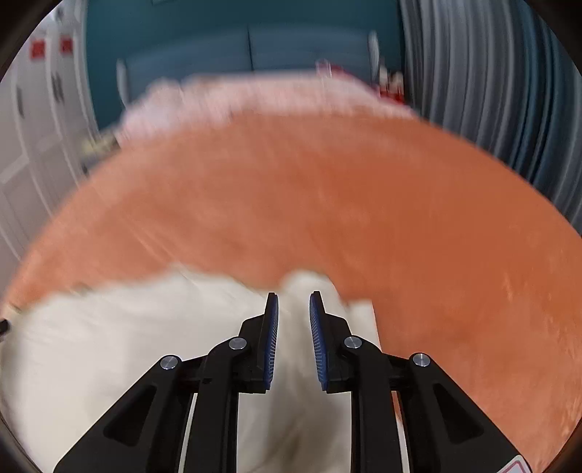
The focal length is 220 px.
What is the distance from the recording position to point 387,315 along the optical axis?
0.639 ft

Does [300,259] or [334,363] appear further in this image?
[300,259]

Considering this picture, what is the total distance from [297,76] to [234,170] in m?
0.987

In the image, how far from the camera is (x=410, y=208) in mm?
325

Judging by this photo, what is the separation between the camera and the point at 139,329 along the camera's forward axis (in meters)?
0.185

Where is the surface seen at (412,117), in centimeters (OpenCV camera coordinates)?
(68.7, -72.8, 99.6)

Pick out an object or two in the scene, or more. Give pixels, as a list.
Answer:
- teal padded headboard [291, 47]

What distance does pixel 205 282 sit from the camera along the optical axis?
230 millimetres

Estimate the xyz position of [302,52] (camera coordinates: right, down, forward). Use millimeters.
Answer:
(74, -1324, 1130)

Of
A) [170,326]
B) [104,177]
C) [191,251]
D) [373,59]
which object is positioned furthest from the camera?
[373,59]

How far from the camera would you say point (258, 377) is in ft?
0.213

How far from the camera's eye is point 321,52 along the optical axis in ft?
3.752

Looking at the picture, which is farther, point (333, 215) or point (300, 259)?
point (333, 215)

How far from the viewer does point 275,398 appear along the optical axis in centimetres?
14.4

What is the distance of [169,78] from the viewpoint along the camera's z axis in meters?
1.035

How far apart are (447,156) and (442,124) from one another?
1128 mm

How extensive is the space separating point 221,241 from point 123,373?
0.677ft

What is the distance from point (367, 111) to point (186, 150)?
3.097 ft
